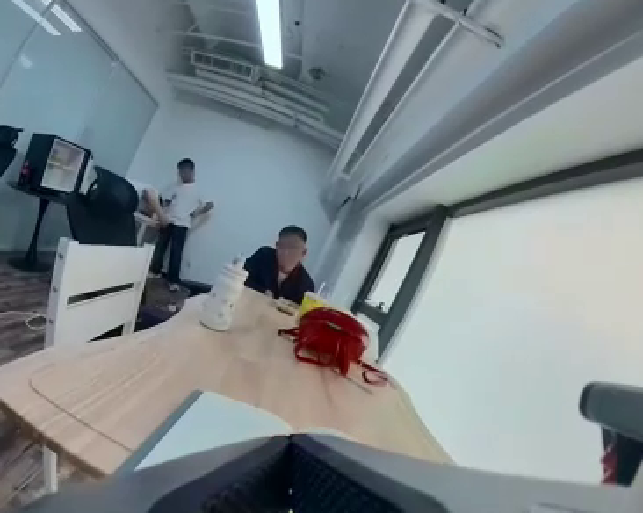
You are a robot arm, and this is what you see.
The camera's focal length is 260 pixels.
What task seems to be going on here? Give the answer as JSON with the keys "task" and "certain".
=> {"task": "unclear; the gripper is beside a table with various items on it and isn't clearly holding anything", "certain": false}
the depth at the notebook @ (211, 419)?
=> 0.9 ft.
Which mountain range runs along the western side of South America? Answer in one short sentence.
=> The Andes run along the western side of South America.
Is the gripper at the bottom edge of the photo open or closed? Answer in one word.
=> Closed
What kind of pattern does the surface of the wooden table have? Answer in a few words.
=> Light wood grain
